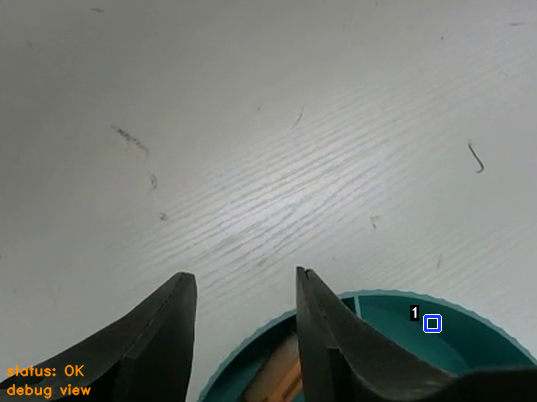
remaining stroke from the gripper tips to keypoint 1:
1.7cm
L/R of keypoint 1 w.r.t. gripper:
Right
